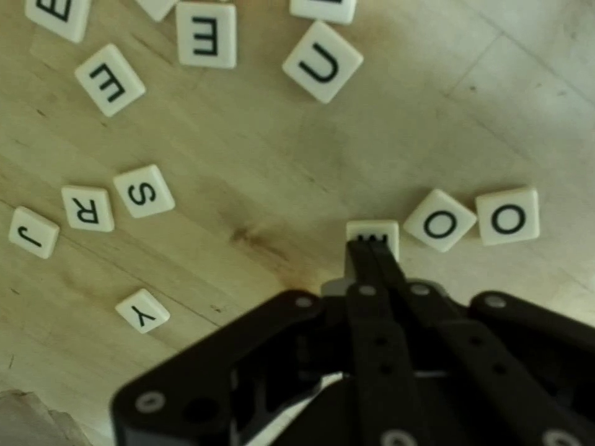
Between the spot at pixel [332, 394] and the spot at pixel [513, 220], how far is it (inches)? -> 4.1
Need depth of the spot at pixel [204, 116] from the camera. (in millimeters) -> 160
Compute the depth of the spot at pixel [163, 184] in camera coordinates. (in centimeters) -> 17.3
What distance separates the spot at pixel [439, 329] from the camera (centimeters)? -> 10.3
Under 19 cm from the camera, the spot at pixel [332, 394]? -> yes
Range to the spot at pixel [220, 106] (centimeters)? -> 15.7
